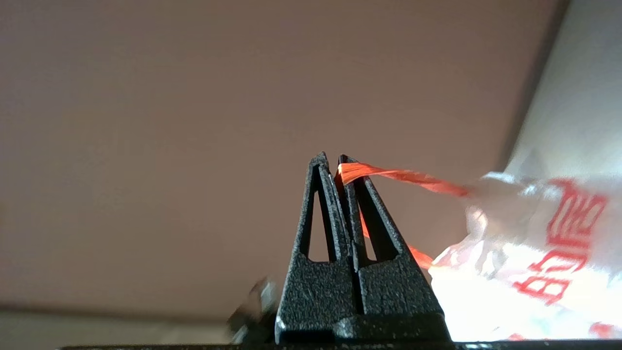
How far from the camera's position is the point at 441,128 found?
861mm

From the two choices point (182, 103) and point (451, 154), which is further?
point (451, 154)

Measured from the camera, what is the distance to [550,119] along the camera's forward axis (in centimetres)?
87.5

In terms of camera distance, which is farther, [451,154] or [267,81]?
[451,154]

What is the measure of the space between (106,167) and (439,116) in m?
0.829

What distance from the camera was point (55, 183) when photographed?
0.677 m

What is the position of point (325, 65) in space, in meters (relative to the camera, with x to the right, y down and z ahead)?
(0.036, -0.261, 0.728)

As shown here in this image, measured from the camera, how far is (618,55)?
0.769 metres

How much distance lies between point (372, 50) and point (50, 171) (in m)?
0.767

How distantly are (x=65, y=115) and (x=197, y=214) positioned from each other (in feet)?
1.097

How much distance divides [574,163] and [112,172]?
1.127 metres

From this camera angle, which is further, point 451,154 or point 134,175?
point 451,154

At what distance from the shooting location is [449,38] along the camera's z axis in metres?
0.812

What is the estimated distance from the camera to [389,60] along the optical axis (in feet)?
2.512

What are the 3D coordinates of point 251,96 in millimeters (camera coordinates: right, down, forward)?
(-137, -189, 733)

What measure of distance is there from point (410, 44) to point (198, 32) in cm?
50.3

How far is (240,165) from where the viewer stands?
75.6cm

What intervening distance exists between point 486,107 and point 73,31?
3.306ft

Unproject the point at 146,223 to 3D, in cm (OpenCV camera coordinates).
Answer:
(-38.5, 11.0, 73.9)

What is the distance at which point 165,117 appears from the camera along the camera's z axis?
0.672 m

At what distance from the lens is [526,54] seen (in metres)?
0.903
